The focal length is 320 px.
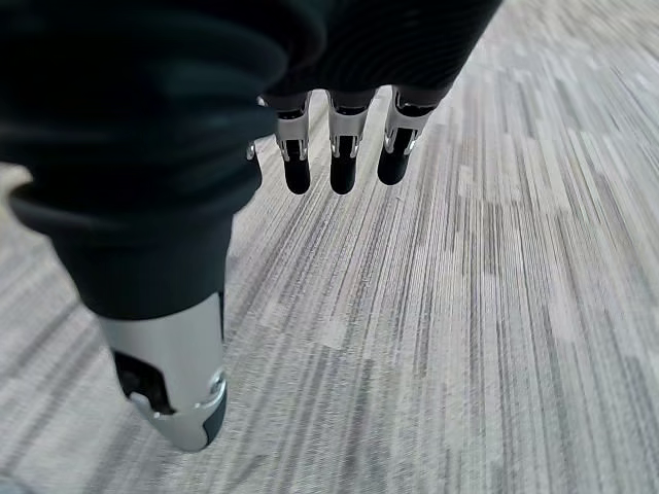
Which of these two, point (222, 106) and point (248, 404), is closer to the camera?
point (222, 106)

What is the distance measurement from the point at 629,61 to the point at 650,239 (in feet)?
3.283

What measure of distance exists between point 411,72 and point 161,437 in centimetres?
44.8

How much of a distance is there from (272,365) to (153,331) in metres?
0.399

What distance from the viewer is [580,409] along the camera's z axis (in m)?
0.411

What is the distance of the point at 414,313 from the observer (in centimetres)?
49.9

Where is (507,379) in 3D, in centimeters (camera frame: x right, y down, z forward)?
(26.0, 15.6, 43.7)

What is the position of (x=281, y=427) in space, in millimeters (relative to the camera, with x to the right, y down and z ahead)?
(-39, 199, 392)

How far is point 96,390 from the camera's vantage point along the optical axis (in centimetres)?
41.8

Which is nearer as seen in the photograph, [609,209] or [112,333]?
[112,333]

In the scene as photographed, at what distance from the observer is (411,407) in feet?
1.349

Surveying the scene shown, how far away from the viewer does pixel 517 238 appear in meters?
0.602

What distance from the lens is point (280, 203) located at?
0.660 metres

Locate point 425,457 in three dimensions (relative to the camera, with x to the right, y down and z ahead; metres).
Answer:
(0.130, 0.225, 0.376)

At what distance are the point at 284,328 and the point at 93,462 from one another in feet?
0.877

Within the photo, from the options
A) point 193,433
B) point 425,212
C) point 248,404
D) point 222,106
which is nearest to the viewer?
point 222,106

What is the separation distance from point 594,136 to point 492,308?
2.178 feet

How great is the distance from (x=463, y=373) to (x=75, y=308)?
1.890ft

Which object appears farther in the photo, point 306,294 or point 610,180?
point 610,180

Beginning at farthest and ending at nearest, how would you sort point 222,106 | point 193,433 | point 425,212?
point 425,212 → point 193,433 → point 222,106

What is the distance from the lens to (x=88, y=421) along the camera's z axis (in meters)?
0.394

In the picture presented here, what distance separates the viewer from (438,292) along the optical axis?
0.525 metres

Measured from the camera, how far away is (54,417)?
0.398 m
